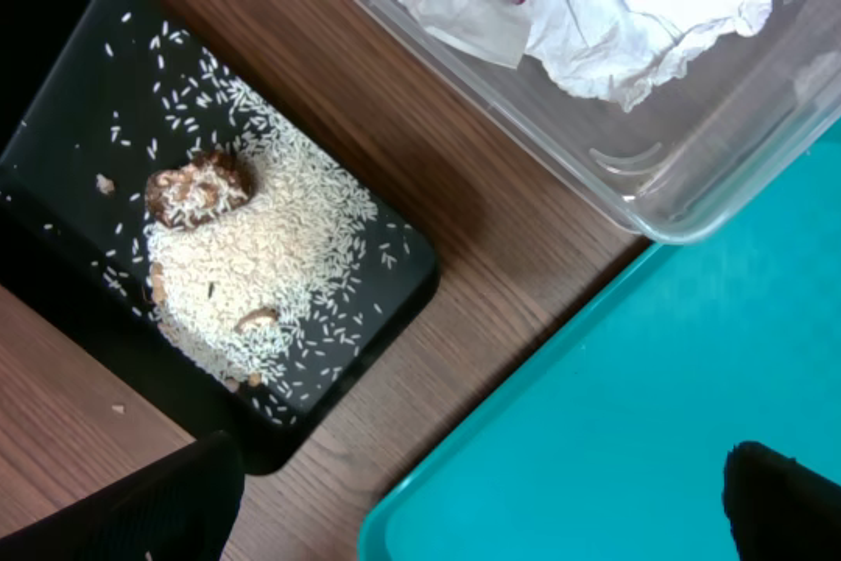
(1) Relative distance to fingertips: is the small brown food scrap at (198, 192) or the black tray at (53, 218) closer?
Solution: The small brown food scrap
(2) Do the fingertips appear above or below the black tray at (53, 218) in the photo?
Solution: Below
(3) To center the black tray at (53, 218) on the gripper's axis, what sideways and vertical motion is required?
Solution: 0.276 m to the left, then 0.032 m down
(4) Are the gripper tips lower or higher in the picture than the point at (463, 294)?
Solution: Lower
